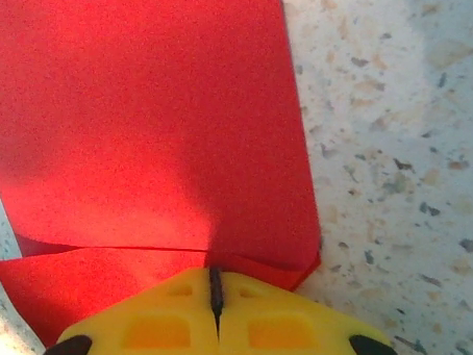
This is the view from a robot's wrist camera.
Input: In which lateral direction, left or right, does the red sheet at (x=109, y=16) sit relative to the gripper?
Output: Left
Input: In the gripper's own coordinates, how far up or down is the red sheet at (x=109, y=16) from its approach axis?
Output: Up by 5.7 cm
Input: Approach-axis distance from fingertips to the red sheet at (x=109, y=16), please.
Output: 2.4 cm
